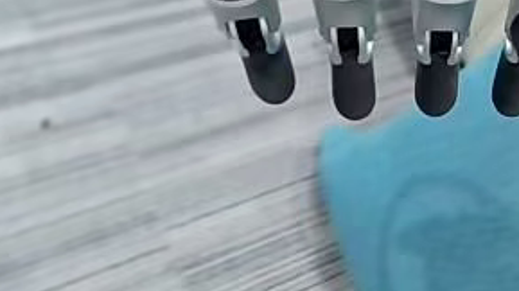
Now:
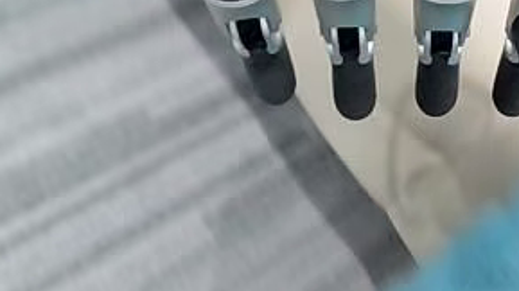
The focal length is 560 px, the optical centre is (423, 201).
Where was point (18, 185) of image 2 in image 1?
out of view
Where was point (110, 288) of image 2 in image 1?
[215, 76]
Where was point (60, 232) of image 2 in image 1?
[179, 26]
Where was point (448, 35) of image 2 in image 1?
on the gripper
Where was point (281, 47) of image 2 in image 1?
on the gripper
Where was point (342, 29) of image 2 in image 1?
on the gripper
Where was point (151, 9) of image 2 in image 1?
out of view
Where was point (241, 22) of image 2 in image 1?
on the gripper
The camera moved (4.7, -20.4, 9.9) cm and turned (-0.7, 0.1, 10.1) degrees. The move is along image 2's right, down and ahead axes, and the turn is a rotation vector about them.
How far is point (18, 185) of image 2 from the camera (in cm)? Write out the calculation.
Same point in image 1: out of view, so can't triangulate
Depth ≈ 61.6 cm
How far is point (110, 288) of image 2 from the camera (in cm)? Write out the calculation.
Same point in image 1: (215, 76)
Lens distortion: small
With the camera's turn undone = (215, 76) rotated by (0.7, -0.1, -10.1) degrees = (194, 107)
Disparity in y = 107 - 288 = -181 px
Pixels from centre = 107 - 201 = -94 px
Depth = (focal length × move down - pixels from centre × move ahead) / disparity = (560 × (-20.4) - (-94) × 9.9) / (-181) = (-11424 - (-930.6)) / (-181) = -10493.4 / (-181) = 58.0 cm
